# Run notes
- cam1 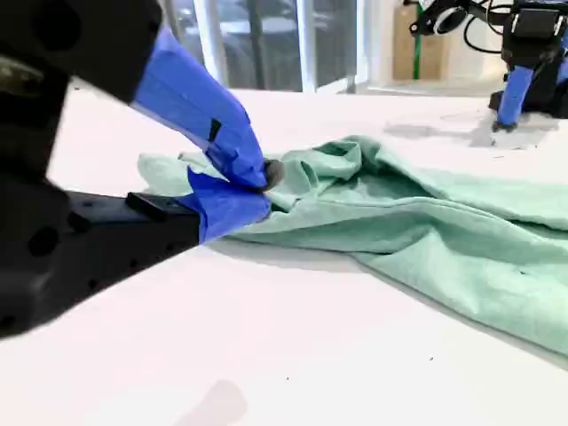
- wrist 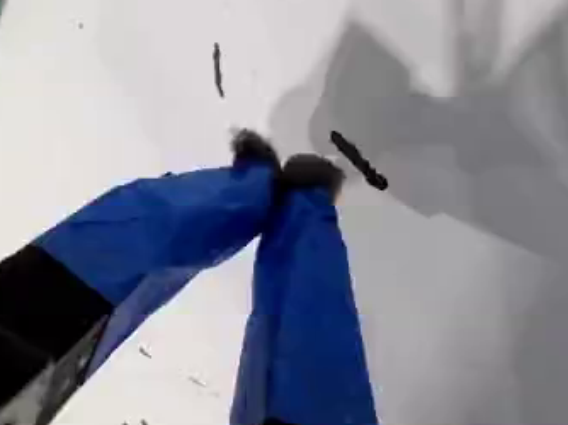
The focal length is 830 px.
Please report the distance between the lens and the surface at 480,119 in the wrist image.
Around 6 inches
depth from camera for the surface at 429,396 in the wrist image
Around 7 inches
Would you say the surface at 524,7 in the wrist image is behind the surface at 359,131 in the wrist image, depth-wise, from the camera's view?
No
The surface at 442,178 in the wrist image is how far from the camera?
Around 6 inches
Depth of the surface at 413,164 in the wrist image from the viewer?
Around 6 inches
